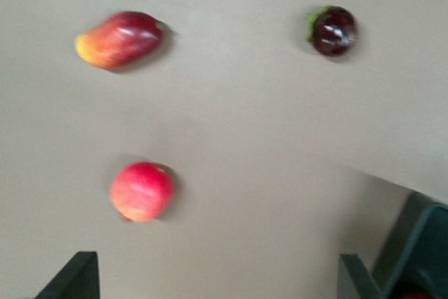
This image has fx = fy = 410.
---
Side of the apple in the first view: left.
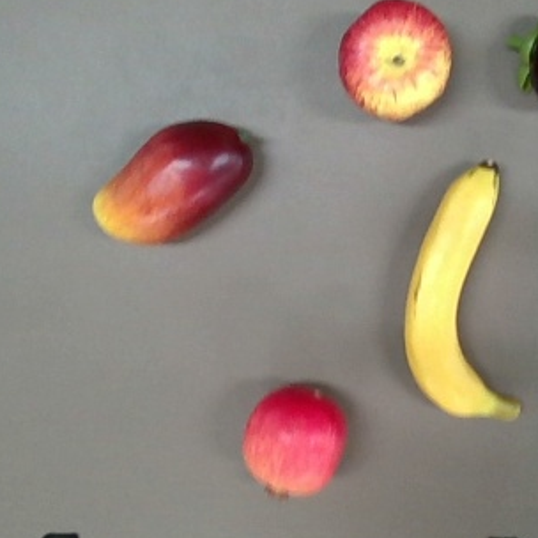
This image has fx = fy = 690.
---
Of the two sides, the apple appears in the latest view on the right.
